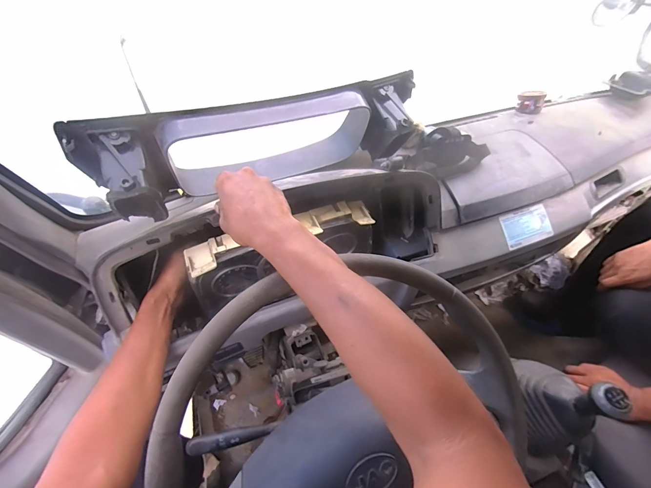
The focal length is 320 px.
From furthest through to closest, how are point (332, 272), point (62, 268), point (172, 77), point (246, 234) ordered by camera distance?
1. point (172, 77)
2. point (62, 268)
3. point (246, 234)
4. point (332, 272)

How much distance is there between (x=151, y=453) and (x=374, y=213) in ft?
1.638

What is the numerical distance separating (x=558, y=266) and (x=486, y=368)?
3.409 feet

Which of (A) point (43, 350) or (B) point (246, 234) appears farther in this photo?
(A) point (43, 350)

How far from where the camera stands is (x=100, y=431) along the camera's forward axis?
359 millimetres

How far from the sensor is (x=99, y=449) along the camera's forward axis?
349 mm

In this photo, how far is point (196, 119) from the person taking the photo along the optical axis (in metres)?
0.462

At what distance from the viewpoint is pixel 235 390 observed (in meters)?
1.005

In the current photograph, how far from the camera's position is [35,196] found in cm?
49.6

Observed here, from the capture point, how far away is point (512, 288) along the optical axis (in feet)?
3.916

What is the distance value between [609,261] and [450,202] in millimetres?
469

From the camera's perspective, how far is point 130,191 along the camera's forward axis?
0.431m

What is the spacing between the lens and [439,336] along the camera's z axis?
1092 mm

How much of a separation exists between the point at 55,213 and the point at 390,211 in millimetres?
607

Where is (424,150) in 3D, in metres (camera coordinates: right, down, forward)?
(0.201, -0.189, 0.640)

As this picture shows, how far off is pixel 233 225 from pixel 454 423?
0.285 metres

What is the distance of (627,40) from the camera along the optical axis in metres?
1.218

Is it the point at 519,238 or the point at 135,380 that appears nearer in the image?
the point at 135,380

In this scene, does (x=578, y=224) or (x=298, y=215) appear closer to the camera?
(x=298, y=215)

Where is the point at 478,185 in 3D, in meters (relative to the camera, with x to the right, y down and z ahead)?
(0.316, -0.122, 0.654)

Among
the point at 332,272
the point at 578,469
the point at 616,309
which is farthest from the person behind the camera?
the point at 616,309

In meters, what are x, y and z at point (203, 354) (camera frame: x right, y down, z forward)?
(-0.128, 0.115, 0.332)

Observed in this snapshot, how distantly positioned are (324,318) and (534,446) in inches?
21.19
